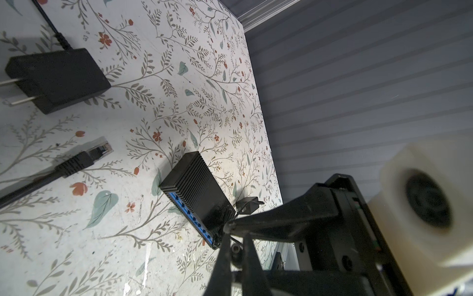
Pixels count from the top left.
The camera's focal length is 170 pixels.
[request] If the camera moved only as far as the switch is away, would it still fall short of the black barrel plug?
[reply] no
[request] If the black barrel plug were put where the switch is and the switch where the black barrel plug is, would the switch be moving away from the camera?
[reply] no
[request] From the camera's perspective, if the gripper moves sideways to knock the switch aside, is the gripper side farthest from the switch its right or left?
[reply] right
